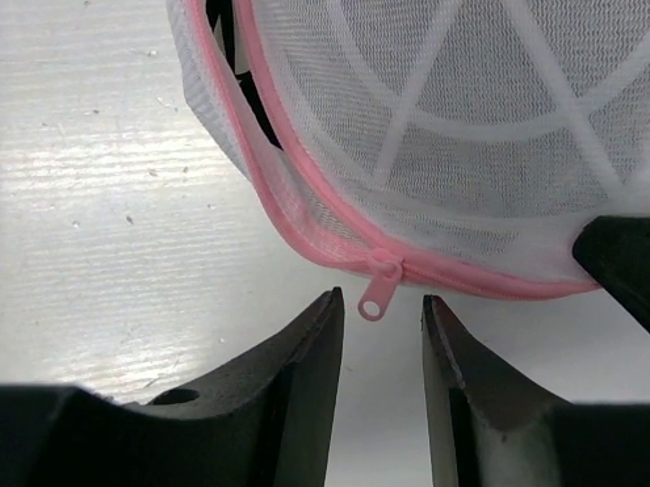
### The bag located at (x=458, y=92) sideways from the fingers: how far, in mm?
Right by 20 mm

### What's the along-axis gap between the gripper tips and the bag located at (x=458, y=92), in mm?
30 mm

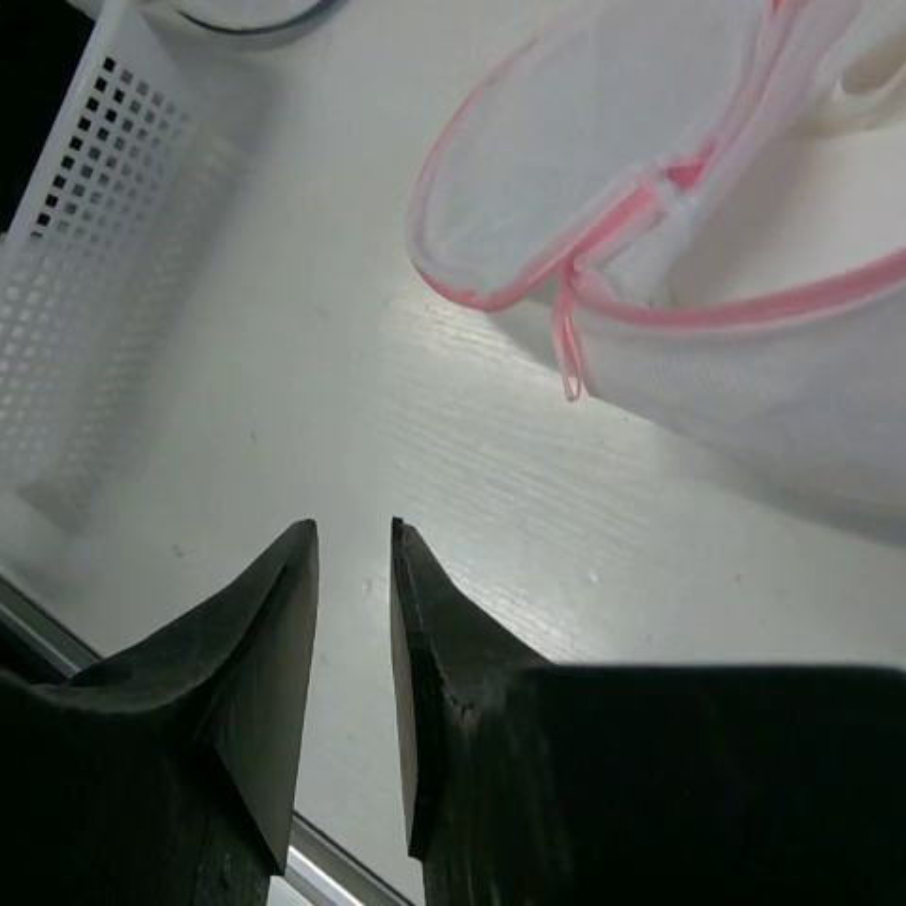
### The bag located at (x=729, y=178) sideways from the fingers: how far, in mm?
Right by 114 mm

### What's the along-axis gap between the gripper tips and the bag located at (x=729, y=178), in mm?
132 mm

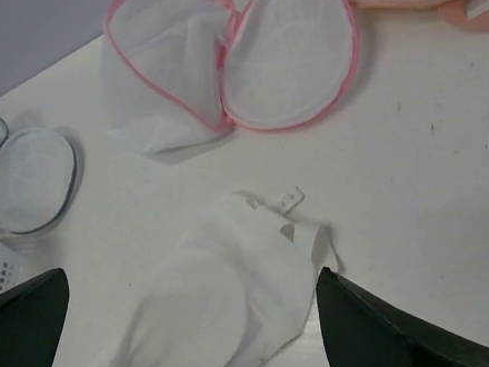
### The smooth white garment located at (x=230, y=298) sideways from the fingers: how far, in mm?
Right by 28 mm

### What's the along-axis gap between the gripper tips and the laundry bag located at (x=195, y=68), in mm?
355 mm

